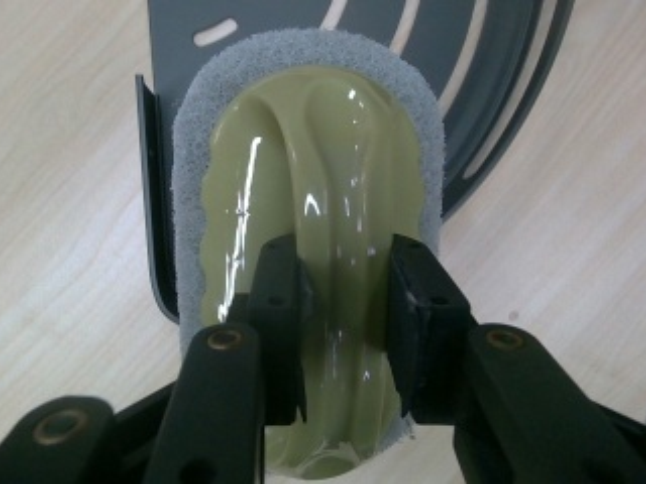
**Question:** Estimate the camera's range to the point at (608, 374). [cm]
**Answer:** About 30.0 cm

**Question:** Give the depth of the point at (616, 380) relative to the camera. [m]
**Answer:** About 0.302 m

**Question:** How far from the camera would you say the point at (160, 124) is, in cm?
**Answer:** About 23.1 cm

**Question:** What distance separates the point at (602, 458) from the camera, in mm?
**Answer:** About 51 mm

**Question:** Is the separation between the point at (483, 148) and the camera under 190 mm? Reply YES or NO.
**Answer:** NO

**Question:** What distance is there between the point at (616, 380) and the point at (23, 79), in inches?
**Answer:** About 15.9 in

